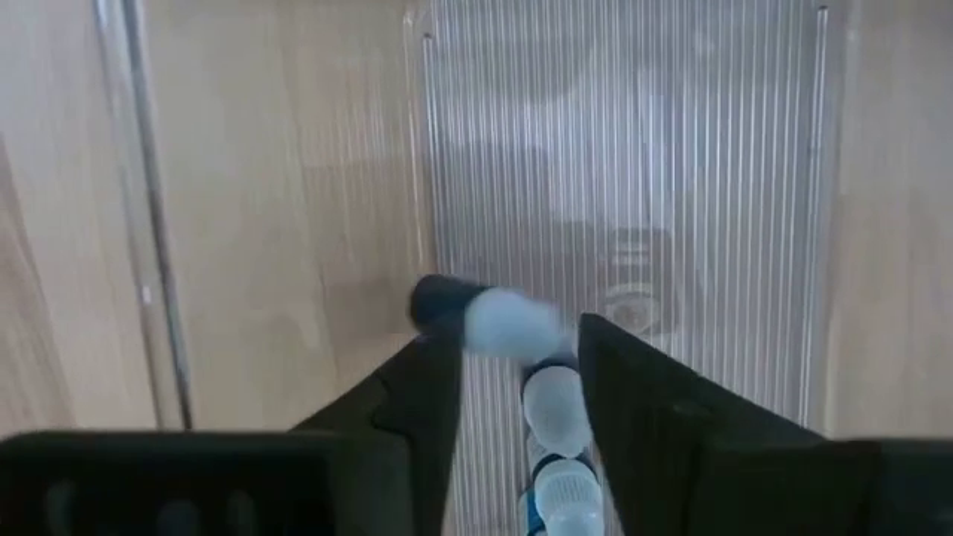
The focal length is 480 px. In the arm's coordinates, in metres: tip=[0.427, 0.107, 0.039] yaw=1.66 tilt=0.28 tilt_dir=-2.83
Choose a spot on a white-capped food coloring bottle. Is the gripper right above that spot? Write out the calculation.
White-capped food coloring bottle: pixel (492, 319)
Spot straight below the gripper: (519, 328)
Offset right in the image ≈ -0.007 m
Offset up in the image ≈ 0.003 m
Image right, in the arm's axes = (cos(yaw), sin(yaw)) = (cos(1.66), sin(1.66)) = (-0.089, 0.996)
Image up, in the arm's axes = (-sin(yaw), cos(yaw)) = (-0.996, -0.089)
Move = offset right × image right + offset up × image up = -0.007 × (-0.089, 0.996) + 0.003 × (-0.996, -0.089) = (-0.002, -0.007) m
New position = tip + move = (0.427, 0.107) + (-0.002, -0.007) = (0.425, 0.100) m
Length of the move = √((-0.002)² + (-0.007)²) = 0.007 m
Lined up (within 0.02 m)? 0.007 < 0.02, so yes
